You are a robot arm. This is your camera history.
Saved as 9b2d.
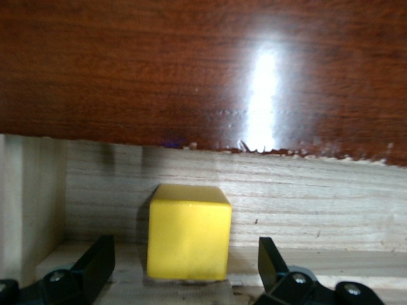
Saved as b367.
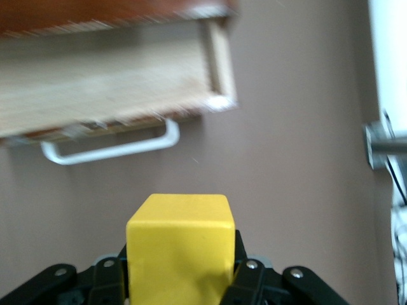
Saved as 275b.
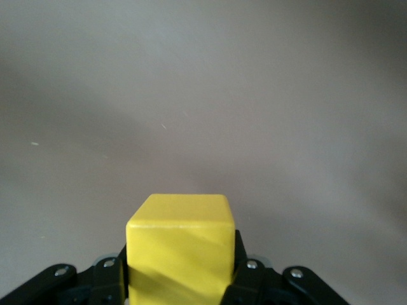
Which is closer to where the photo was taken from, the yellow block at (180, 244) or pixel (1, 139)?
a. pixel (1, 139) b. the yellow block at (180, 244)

b.

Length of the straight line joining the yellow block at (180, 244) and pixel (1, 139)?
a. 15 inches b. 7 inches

a.

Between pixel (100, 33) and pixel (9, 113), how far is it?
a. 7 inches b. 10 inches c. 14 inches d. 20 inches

a.

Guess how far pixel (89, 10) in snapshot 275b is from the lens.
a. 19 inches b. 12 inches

b.

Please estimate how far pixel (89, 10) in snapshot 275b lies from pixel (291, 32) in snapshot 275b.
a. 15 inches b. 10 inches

b.

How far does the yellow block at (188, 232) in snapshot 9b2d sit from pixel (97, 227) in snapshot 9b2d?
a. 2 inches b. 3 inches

b.

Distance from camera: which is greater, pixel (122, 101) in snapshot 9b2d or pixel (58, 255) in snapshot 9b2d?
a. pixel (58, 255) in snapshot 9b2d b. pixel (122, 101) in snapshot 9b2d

a.

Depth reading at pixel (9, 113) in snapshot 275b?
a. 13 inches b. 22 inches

a.

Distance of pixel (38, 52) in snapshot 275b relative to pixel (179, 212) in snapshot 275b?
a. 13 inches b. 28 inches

a.

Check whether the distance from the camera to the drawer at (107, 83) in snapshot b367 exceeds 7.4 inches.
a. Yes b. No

a.

